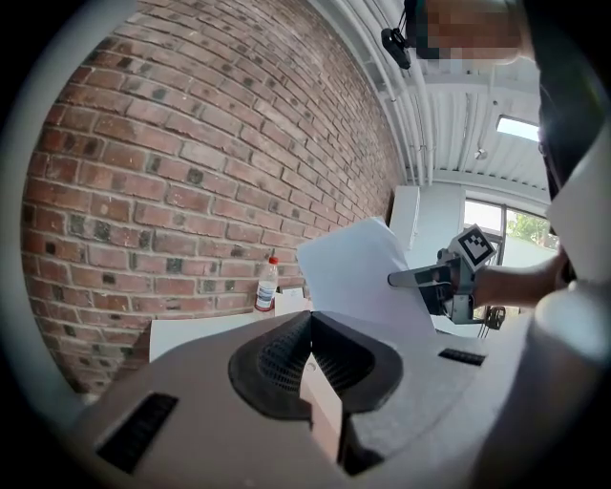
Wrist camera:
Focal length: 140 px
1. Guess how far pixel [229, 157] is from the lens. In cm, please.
34.0 cm
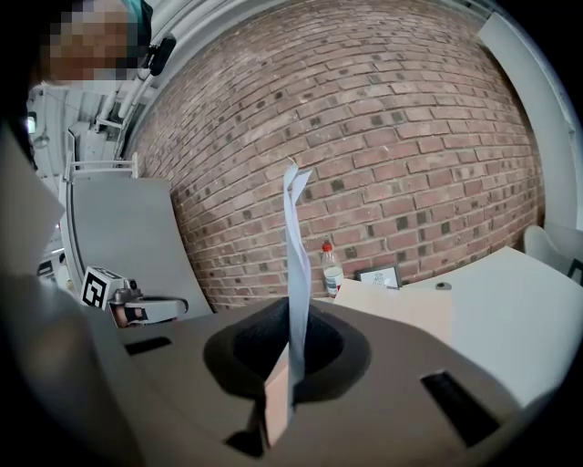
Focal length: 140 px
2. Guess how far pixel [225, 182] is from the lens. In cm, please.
55.2 cm
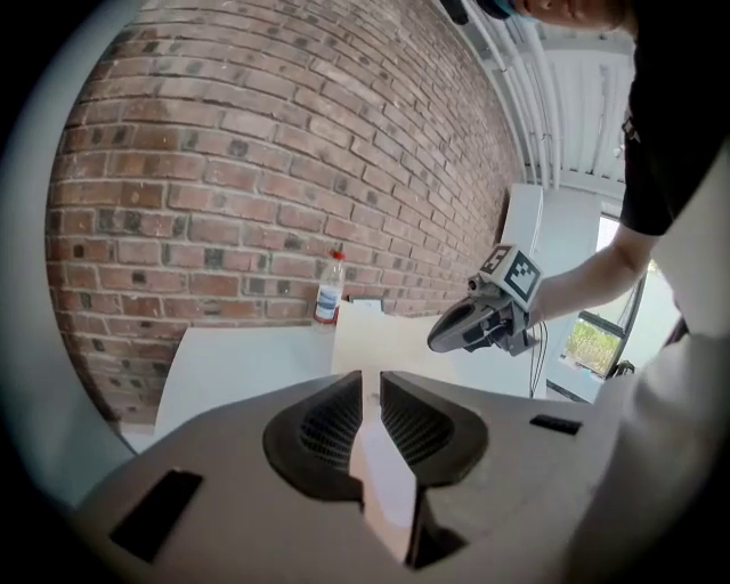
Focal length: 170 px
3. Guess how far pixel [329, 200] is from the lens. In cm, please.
40.8 cm
